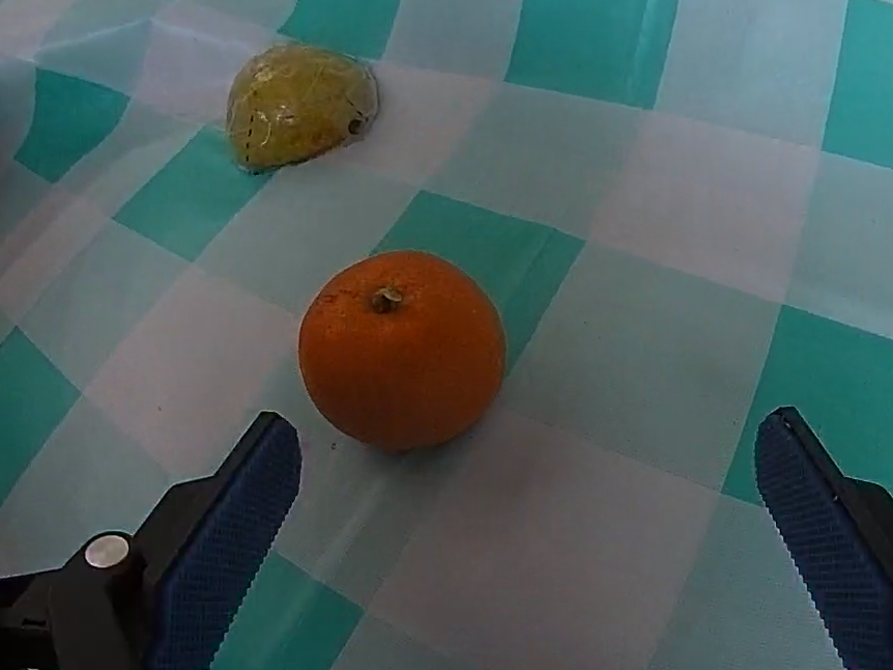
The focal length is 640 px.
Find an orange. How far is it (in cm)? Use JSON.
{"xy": [402, 341], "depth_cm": 12.2}
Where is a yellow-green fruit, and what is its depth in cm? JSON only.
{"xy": [298, 103], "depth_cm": 20.4}
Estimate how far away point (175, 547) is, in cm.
6.9
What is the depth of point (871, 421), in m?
0.14
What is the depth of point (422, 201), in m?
0.20
